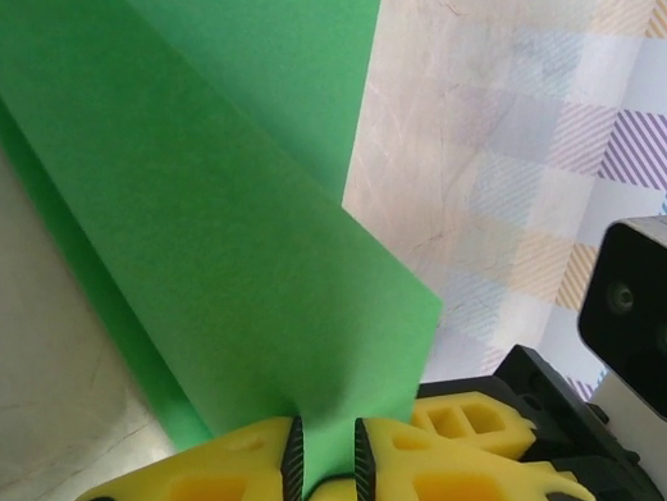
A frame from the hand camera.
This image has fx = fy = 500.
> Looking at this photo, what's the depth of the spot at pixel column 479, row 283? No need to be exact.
I'd estimate 28 centimeters.
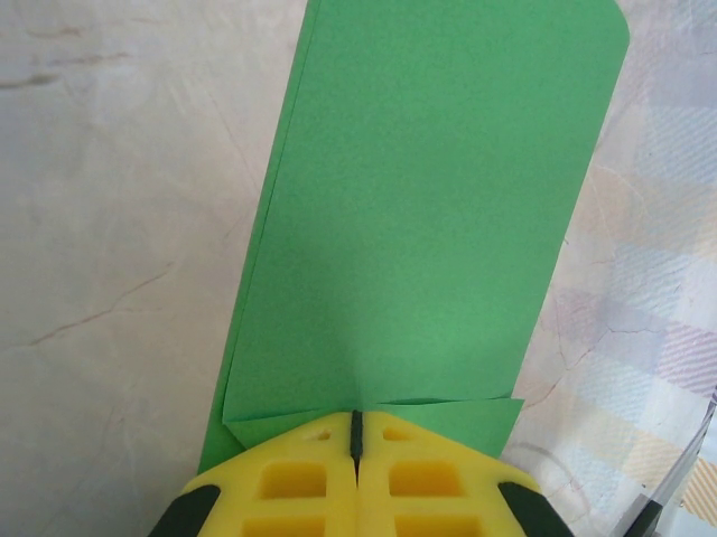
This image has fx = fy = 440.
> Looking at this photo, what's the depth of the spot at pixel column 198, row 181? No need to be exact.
I'd estimate 6 centimeters.
